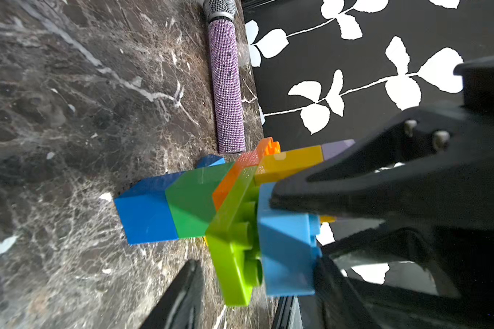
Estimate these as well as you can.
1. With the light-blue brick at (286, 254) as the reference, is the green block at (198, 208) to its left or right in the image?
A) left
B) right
A
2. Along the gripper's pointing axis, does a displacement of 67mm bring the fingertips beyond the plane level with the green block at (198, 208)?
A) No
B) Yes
B
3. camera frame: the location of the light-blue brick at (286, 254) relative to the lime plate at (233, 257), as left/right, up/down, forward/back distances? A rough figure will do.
Right by 20mm, up by 1mm and forward by 1mm.
